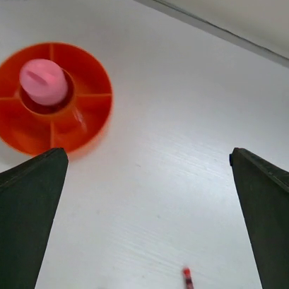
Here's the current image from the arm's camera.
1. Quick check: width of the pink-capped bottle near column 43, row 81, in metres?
0.052
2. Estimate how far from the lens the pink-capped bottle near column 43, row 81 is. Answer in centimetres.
27.4
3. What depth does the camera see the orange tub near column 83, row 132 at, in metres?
0.368
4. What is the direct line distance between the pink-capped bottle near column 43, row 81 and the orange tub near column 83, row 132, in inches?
4.3
